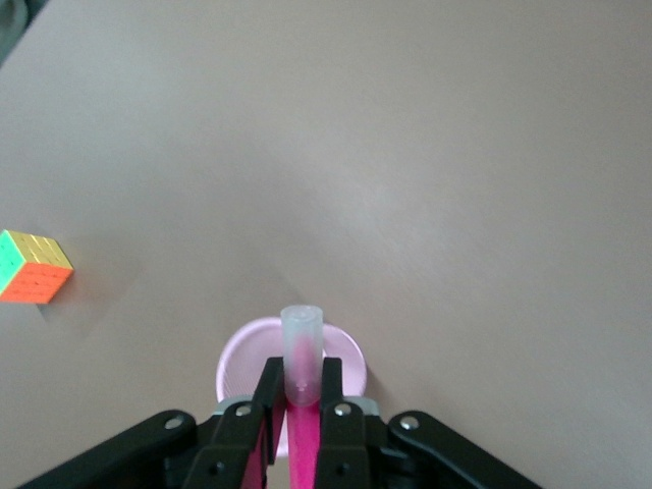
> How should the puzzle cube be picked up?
Grip it gently on two opposite sides so its layers don't twist.
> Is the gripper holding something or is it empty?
The gripper is holding something between its fingers.
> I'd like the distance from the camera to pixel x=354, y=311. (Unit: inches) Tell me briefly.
14.2 inches.
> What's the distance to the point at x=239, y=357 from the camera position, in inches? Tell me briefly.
Looks like 11.9 inches.
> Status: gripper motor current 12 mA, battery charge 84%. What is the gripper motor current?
12 mA
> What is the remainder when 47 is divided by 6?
5
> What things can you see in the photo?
Puzzle cube, pink marker, light purple dish, gripper
